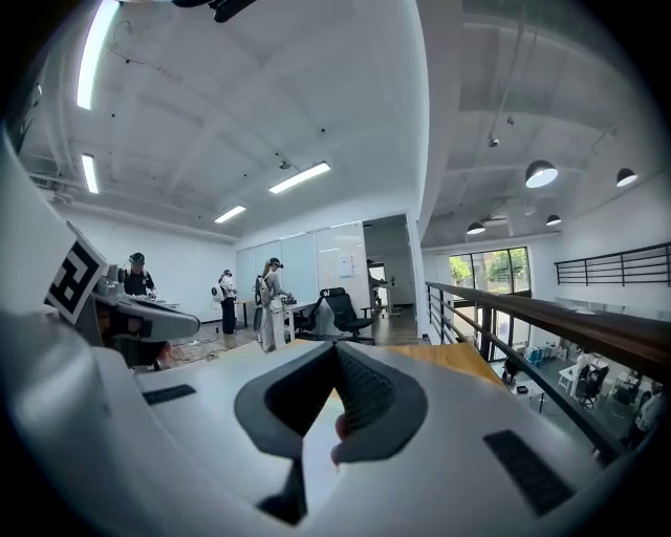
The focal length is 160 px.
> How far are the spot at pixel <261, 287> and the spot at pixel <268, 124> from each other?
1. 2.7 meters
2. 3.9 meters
1
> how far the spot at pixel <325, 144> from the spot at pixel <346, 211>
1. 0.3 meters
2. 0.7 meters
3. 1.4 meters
3
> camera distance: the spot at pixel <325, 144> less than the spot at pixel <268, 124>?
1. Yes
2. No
2
